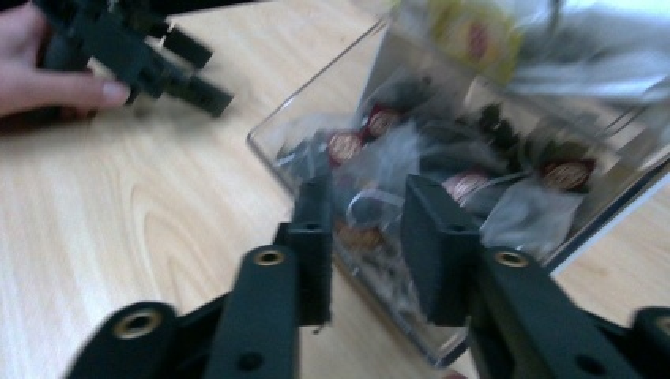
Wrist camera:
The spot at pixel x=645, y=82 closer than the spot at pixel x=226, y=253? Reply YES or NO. YES
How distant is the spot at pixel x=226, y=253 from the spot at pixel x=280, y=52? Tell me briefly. Best guess: 10.1 inches.
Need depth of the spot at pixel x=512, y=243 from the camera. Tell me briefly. 5.0 inches.
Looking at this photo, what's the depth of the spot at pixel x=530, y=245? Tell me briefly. Looks like 4.9 inches.
